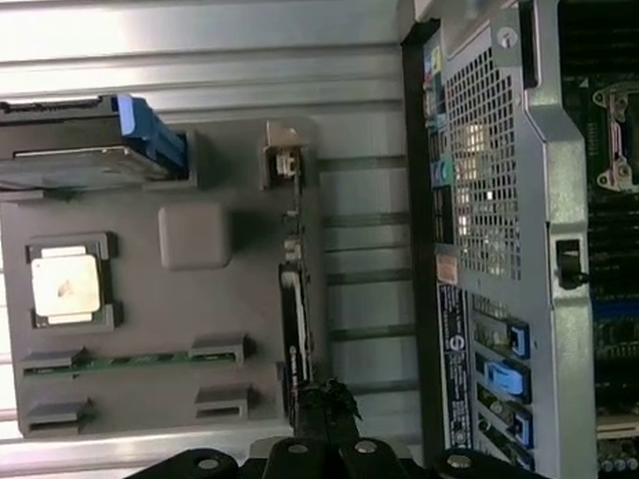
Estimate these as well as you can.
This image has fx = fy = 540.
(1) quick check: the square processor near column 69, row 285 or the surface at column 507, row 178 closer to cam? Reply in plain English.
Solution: The surface at column 507, row 178 is closest.
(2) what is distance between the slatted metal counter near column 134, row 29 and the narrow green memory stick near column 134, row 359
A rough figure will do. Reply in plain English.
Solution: 9 inches
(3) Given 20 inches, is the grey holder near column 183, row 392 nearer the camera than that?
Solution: Yes.
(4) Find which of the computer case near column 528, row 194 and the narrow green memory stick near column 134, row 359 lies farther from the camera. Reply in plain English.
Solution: Looks like the narrow green memory stick.
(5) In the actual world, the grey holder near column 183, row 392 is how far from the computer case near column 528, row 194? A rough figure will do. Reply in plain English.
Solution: Roughly 10 inches in a straight line.
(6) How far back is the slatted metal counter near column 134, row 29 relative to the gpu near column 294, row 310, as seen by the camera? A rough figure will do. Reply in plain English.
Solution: Close to 3 inches.
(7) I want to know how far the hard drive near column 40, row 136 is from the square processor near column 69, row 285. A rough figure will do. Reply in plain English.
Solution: I'd say 6 inches.
